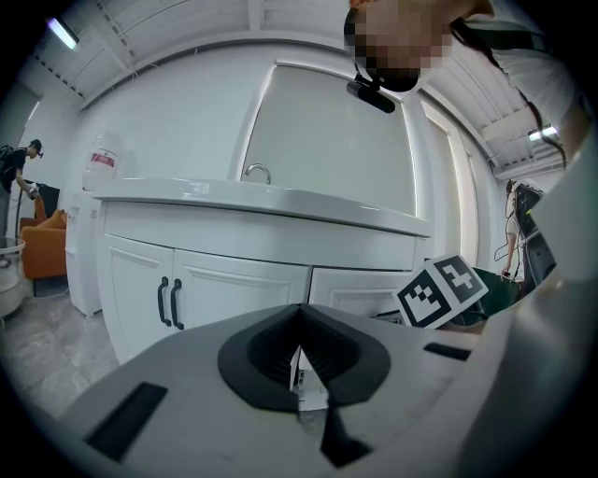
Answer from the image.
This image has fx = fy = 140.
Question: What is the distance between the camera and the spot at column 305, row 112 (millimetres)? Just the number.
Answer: 947

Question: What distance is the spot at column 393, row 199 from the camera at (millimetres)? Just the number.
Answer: 1032

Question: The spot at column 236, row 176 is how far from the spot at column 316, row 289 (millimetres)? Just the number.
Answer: 872

